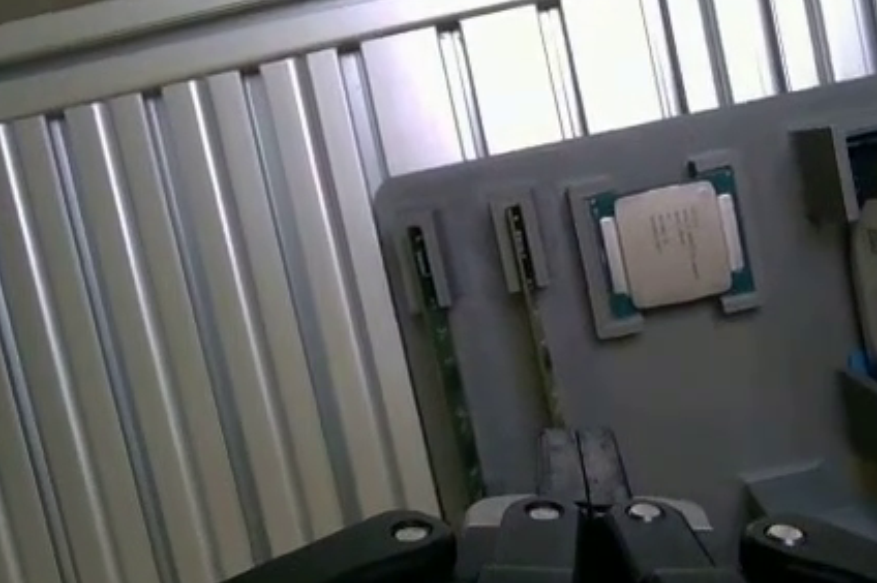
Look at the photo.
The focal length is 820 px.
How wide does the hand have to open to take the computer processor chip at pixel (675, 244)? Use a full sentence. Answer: The computer processor chip at pixel (675, 244) is roughly 5.3 centimeters across.
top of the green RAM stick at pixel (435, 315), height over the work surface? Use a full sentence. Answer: The top of the green RAM stick at pixel (435, 315) is 3.2 centimeters above the work surface.
